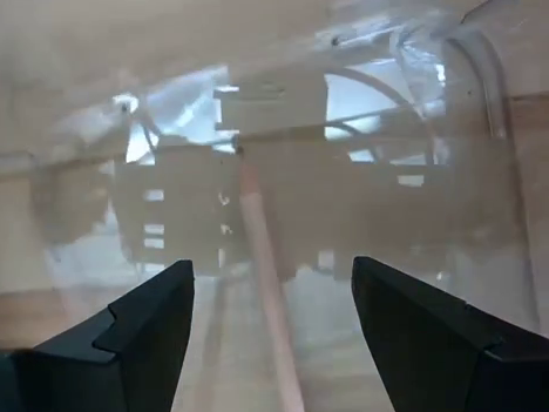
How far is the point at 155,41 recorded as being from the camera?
0.353 feet

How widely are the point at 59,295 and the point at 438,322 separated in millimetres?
124

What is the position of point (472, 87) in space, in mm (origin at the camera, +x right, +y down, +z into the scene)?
(52, -31, 105)

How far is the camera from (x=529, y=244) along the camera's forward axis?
114mm

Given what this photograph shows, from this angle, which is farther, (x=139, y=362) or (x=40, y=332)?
(x=40, y=332)

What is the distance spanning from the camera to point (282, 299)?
12.4 centimetres

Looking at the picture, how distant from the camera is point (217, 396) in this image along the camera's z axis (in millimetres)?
136

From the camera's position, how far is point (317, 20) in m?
0.10

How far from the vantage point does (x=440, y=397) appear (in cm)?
7.0

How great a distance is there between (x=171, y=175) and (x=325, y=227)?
0.165 ft

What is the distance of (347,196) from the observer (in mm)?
115

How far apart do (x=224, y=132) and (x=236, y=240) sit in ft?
0.11

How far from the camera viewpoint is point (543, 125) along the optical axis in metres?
0.11

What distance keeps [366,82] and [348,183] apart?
0.03 metres

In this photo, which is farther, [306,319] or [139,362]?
[306,319]

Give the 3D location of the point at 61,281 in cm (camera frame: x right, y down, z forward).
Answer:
(-7.7, 2.7, 13.0)

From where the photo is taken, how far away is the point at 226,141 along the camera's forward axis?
113 mm

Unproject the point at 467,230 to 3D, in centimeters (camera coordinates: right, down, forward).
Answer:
(5.6, 0.7, 11.4)

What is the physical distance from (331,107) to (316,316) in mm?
66

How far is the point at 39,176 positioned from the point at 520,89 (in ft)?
0.48

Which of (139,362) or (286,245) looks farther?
(286,245)
